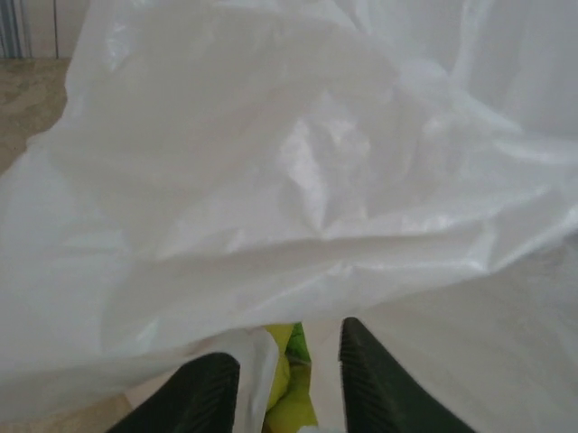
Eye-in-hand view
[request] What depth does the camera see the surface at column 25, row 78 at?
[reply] about 340mm
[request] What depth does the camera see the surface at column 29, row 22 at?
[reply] about 326mm
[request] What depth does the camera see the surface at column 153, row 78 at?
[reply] about 179mm
